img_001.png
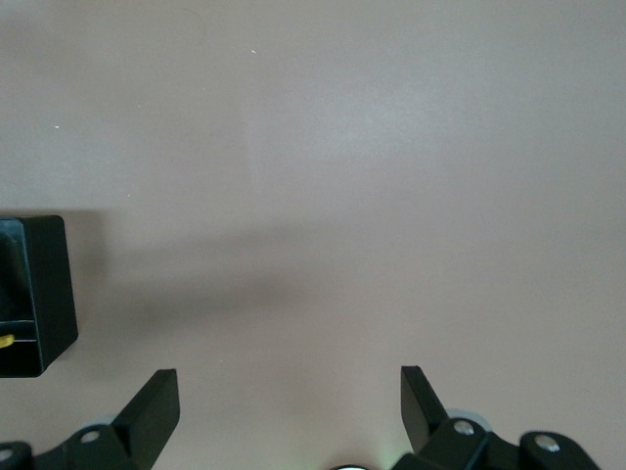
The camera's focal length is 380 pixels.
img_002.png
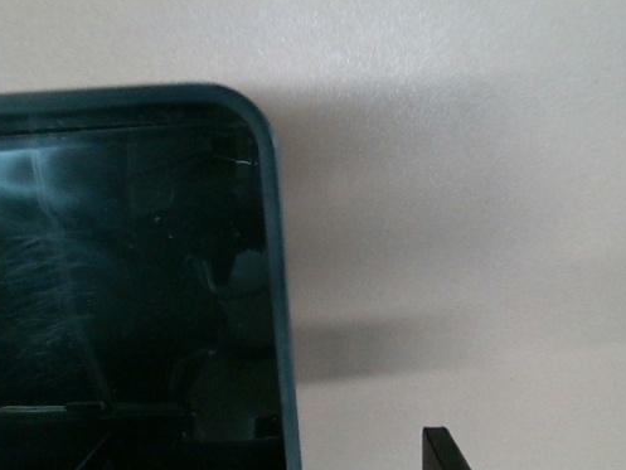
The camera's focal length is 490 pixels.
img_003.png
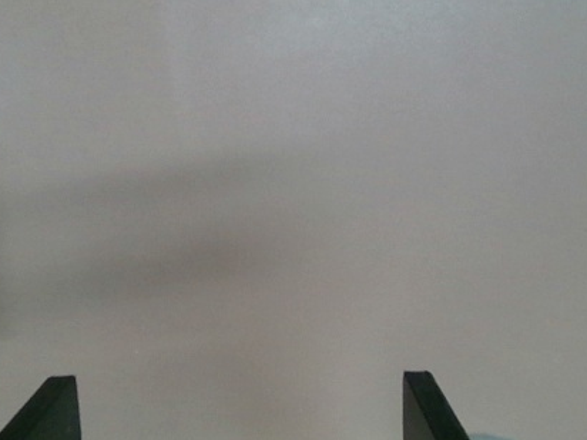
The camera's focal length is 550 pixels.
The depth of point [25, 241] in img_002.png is 20cm.
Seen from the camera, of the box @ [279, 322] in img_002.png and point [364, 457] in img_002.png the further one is point [364, 457] in img_002.png.
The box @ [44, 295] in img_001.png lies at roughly 55cm from the camera.
